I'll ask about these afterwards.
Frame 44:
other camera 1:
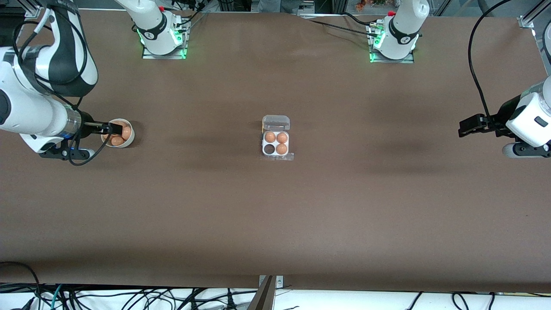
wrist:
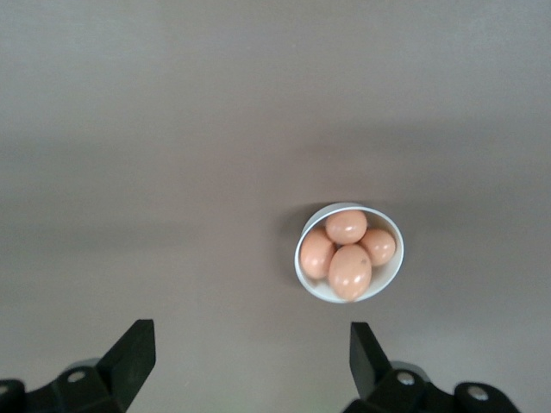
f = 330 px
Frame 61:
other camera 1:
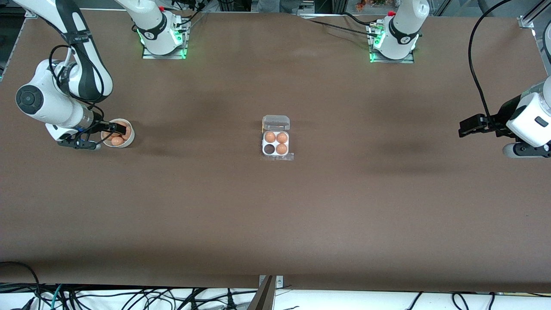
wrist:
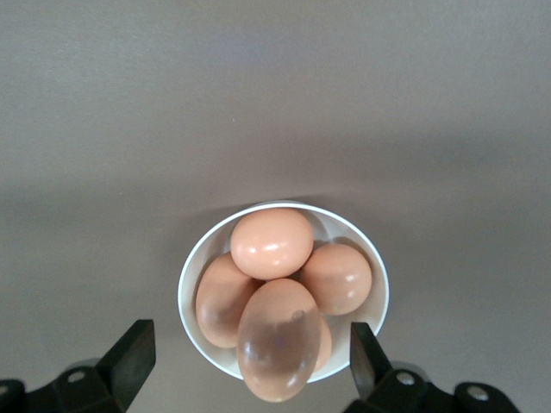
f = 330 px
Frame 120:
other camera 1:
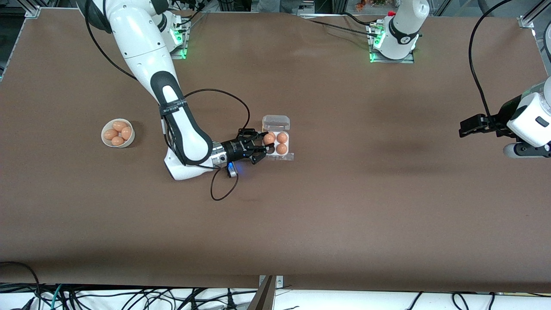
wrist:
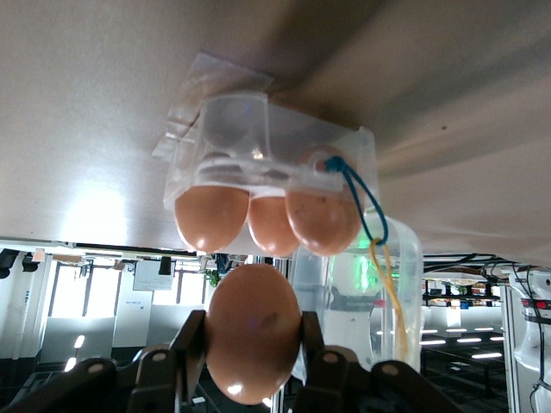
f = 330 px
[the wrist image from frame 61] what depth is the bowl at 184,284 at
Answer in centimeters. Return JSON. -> {"estimate_cm": 18.7}
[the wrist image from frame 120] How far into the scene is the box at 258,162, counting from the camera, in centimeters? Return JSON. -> {"estimate_cm": 13.5}
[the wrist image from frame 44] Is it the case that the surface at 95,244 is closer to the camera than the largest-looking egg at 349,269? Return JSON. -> {"estimate": false}
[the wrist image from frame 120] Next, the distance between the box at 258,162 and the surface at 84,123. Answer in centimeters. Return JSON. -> {"estimate_cm": 11.0}
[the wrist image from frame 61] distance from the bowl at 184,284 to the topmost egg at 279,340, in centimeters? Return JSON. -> {"estimate_cm": 6.4}
